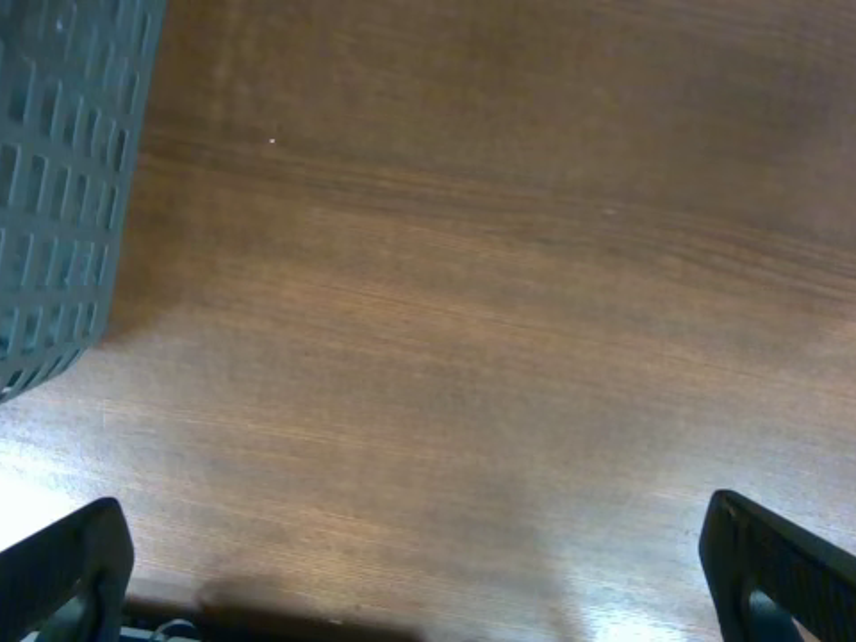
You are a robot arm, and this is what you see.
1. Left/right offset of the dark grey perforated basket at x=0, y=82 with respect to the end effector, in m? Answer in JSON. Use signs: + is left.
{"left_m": 0.169}
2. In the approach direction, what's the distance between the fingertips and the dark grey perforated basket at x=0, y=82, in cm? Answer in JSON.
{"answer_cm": 17.7}
